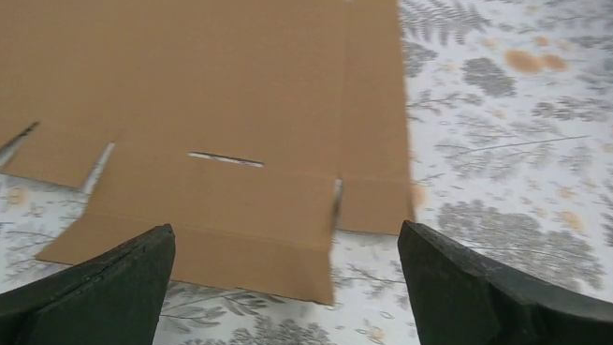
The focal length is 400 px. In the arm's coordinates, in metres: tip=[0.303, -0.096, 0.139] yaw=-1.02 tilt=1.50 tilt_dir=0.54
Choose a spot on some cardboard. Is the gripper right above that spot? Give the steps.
Cardboard: pixel (169, 54)
Where the gripper would land: (266, 330)
Offset right in the picture ~ -0.100 m
Offset up in the picture ~ 0.246 m
Picture right, in the arm's axes = (cos(yaw), sin(yaw)) = (cos(-1.02), sin(-1.02)) = (0.523, -0.852)
Picture up, in the arm's axes = (-sin(yaw), cos(yaw)) = (0.852, 0.523)
Move = offset right * picture right + offset up * picture up = -0.100 * (0.523, -0.852) + 0.246 * (0.852, 0.523) = (0.157, 0.214) m
Target = tip + move = (0.303, -0.096) + (0.157, 0.214) = (0.460, 0.118) m
Length of the move = sqrt(0.157**2 + 0.214**2) = 0.265 m
Lined up (within 0.02 m)? 0.265 >= 0.02, so no
